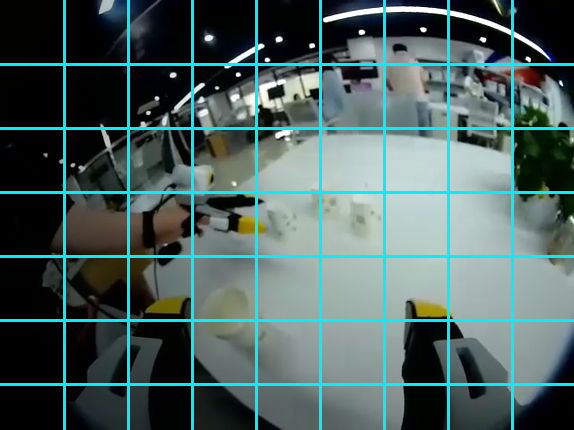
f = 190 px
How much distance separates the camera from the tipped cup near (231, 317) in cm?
19.9 centimetres
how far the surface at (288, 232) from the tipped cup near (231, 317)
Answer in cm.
24.3 centimetres
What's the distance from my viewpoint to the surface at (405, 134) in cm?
87.1 centimetres
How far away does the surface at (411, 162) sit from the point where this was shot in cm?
58.9 centimetres
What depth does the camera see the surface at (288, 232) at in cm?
41.7 centimetres
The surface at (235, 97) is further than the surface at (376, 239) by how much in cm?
443.3 centimetres
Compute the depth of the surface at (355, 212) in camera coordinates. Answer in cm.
34.9 centimetres
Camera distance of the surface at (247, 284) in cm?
34.9 centimetres
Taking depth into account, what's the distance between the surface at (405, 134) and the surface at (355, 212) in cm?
85.6 centimetres
